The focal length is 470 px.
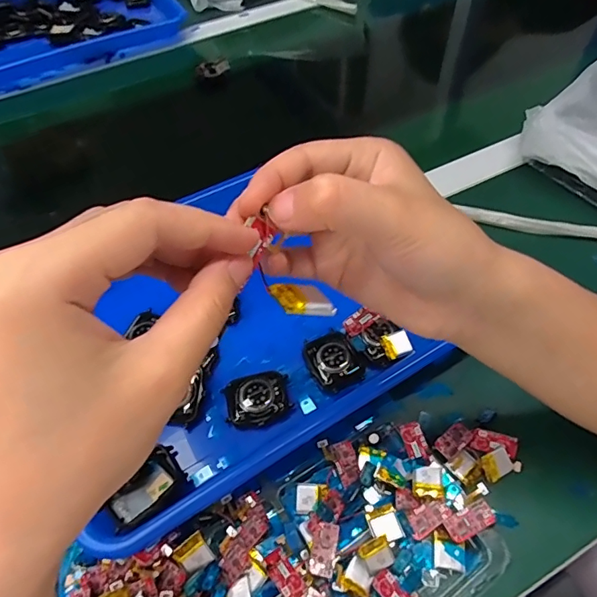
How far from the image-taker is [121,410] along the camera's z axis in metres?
0.138

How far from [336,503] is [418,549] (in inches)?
2.26

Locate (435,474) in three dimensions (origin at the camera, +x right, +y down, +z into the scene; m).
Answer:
(0.089, 0.114, 0.309)

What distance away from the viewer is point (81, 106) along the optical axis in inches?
47.56

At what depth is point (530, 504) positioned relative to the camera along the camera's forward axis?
316 mm

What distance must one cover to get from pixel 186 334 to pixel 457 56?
3.089 feet

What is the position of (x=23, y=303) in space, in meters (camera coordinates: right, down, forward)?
(-0.070, 0.001, 0.121)

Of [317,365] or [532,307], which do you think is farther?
[317,365]

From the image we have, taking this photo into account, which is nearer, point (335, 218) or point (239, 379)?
point (335, 218)

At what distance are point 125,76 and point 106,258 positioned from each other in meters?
1.453

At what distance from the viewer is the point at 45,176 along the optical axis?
115.4 centimetres

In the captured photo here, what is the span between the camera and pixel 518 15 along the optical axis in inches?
39.68

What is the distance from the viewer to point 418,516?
0.974ft

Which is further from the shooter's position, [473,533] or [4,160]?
[4,160]

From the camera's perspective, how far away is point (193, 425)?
33.0 cm

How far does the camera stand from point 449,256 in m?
0.192

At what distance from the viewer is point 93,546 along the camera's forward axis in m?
0.266

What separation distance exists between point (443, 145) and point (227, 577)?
0.992 m

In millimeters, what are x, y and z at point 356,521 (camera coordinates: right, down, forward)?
(37, 142, 302)

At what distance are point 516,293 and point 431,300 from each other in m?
0.037

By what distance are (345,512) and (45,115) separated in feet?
3.907

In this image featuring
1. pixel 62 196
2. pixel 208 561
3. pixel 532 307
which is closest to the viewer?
pixel 532 307

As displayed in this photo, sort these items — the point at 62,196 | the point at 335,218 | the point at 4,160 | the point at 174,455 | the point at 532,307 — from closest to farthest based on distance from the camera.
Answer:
the point at 335,218, the point at 532,307, the point at 174,455, the point at 4,160, the point at 62,196
